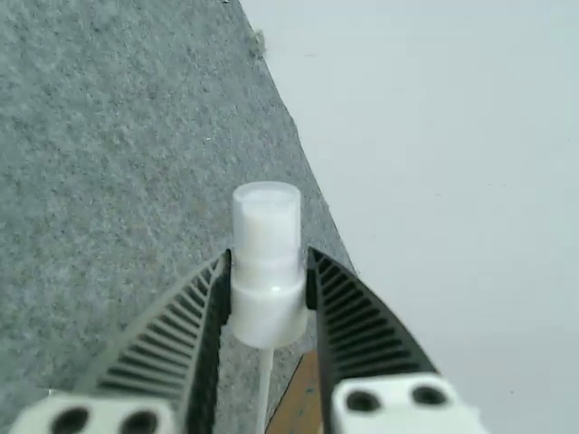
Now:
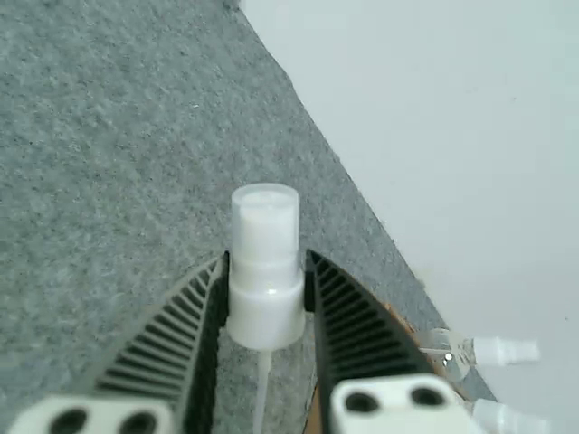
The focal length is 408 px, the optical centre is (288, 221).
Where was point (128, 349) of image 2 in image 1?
on the gripper
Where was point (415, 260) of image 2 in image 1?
hidden
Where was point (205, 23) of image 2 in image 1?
[230, 66]
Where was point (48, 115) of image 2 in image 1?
[78, 127]
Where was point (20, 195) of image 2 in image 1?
[40, 195]
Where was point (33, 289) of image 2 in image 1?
[35, 283]
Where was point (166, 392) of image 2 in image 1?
on the gripper
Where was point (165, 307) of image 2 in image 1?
on the gripper
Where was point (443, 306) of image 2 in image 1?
hidden
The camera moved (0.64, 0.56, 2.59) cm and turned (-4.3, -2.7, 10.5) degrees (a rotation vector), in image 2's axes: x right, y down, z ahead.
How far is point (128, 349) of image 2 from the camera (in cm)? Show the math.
Same point in image 1: it moves with the camera, so can't triangulate
Estimated depth: about 9.0 cm
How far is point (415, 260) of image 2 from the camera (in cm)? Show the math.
Same point in image 1: hidden, so can't triangulate
Estimated depth: about 52.6 cm
